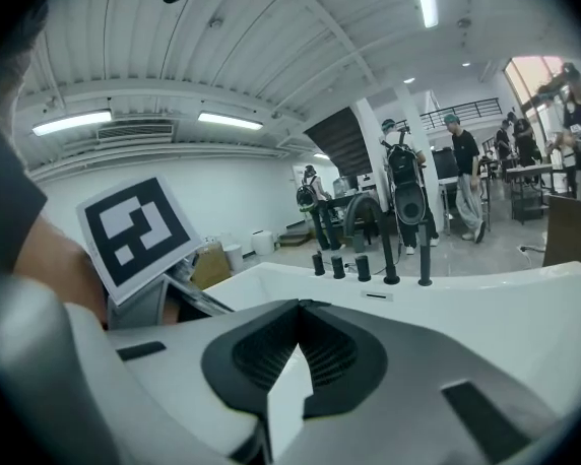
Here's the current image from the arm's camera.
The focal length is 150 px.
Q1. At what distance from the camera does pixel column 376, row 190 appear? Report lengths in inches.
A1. around 114.6 in

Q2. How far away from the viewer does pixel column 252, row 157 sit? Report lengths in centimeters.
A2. around 381.9 cm

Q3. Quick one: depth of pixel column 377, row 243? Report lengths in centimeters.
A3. around 230.4 cm

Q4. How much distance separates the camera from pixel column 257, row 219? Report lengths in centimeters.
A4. around 389.1 cm

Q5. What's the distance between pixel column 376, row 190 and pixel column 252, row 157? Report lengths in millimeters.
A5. around 3218 mm

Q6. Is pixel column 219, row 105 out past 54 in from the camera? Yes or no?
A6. yes

